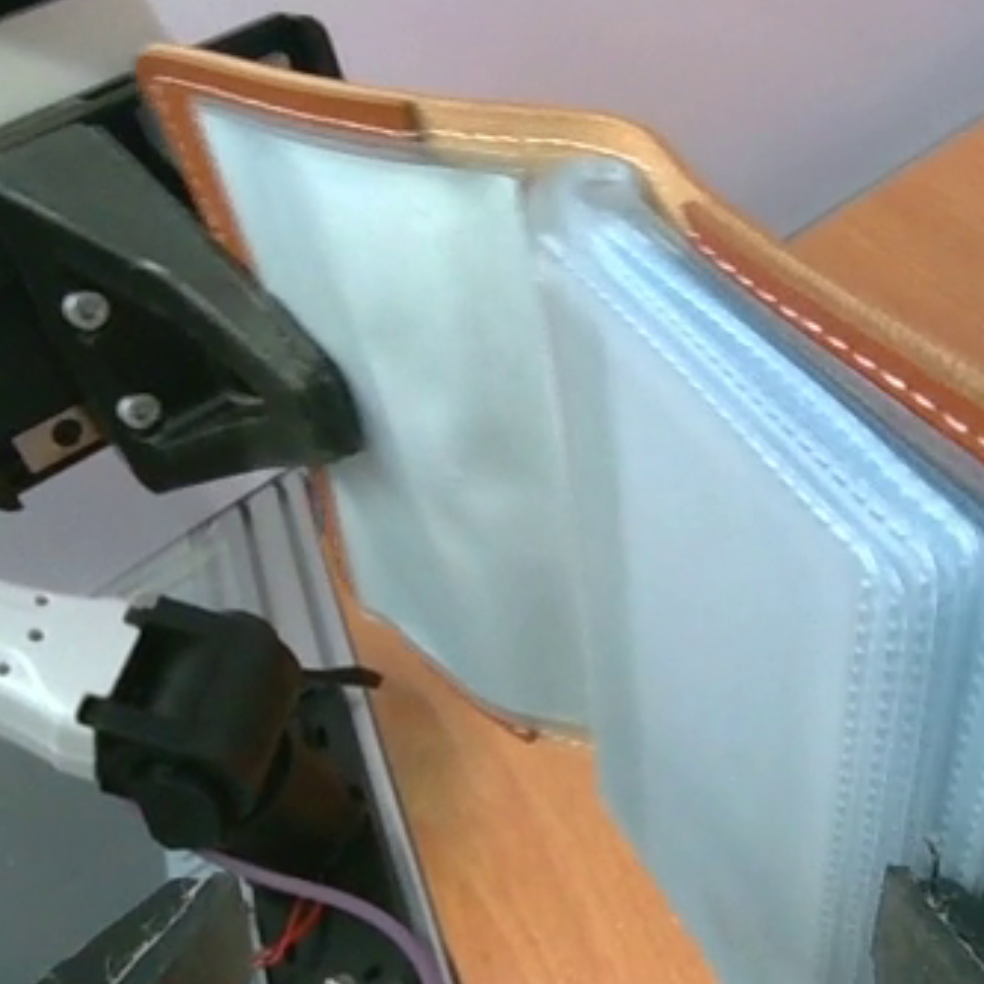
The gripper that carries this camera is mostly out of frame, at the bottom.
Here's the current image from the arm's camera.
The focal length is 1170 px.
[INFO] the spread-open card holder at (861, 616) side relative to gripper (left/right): Right.
